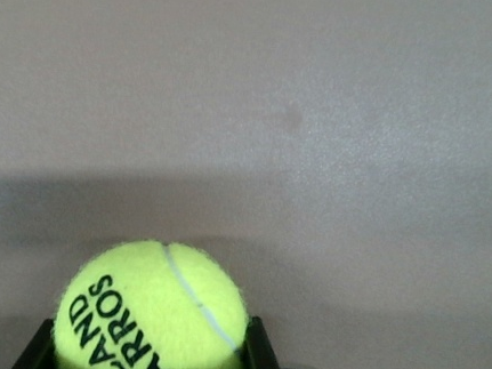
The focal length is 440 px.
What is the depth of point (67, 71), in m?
0.18
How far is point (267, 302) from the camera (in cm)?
17.7
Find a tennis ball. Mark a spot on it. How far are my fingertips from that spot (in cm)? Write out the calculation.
Where the fingertips would meet: pixel (152, 338), depth ≈ 16.4 cm
Tennis ball: pixel (152, 318), depth ≈ 12.3 cm
Forward = object depth − fingertip depth = 12.3 − 16.4 = -4.1 cm
Right of the fingertips ≈ 0.3 cm
Down from the fingertips ≈ -2.1 cm
Straight-line distance = √(forward² + right² + down²) = √((-4.1)² + 0.3² + (-2.1)²) = 4.6 cm
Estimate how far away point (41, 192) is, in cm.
18.4
